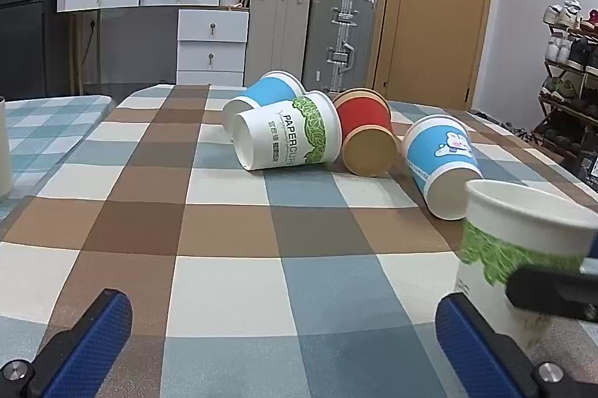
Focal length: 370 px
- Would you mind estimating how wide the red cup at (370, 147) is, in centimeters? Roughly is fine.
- The red cup at (370, 147): about 5cm.
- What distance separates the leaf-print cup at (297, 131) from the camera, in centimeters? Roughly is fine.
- Looks like 36cm.
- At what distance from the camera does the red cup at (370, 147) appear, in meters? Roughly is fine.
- I'd estimate 0.38m.
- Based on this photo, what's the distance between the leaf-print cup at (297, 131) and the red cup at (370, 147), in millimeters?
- Somewhere around 82mm.
